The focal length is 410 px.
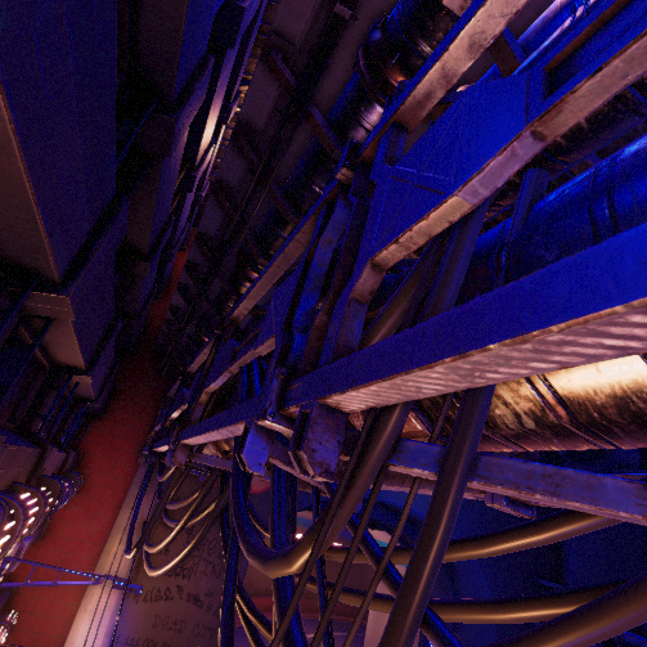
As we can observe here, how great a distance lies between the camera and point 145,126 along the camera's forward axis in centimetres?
587

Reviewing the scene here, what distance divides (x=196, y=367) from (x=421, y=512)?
1535 cm

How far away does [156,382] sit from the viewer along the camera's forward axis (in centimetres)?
1908

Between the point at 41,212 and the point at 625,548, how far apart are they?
30.0m

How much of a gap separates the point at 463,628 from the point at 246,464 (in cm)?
2581

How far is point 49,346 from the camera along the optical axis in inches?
274

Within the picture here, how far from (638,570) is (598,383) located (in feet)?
94.5

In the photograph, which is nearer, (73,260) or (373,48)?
(373,48)

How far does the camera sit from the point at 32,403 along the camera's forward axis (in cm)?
793

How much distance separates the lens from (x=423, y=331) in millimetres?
1447

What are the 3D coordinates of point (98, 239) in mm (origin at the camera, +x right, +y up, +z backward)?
(-2692, 1009, -4819)

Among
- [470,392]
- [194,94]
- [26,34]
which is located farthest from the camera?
[194,94]

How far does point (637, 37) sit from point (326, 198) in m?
2.84

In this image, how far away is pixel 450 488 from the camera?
1773mm

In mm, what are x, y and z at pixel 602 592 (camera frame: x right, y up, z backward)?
(1374, -1319, -2115)

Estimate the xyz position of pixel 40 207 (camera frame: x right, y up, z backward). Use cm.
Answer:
(-223, 92, -315)

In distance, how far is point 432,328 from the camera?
1404 mm

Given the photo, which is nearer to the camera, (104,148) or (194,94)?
(104,148)

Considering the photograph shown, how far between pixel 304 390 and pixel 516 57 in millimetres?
3097

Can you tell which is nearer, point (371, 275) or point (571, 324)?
point (571, 324)

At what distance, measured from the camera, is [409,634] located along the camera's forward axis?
1708mm

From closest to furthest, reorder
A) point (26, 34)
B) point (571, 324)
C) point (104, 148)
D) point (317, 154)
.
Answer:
point (571, 324), point (26, 34), point (104, 148), point (317, 154)

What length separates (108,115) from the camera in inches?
143
